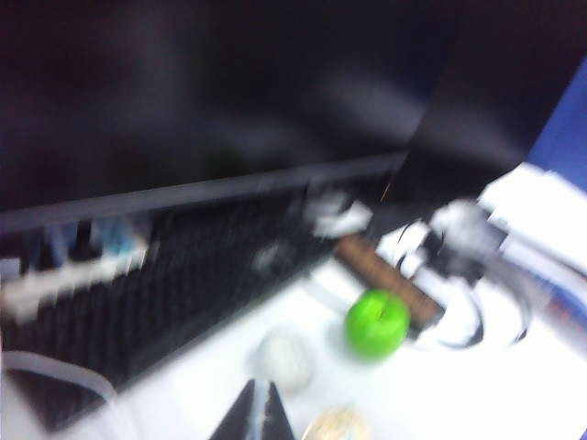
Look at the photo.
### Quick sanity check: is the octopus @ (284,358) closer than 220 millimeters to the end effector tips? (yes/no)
no

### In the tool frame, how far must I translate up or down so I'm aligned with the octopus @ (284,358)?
286 millimeters down

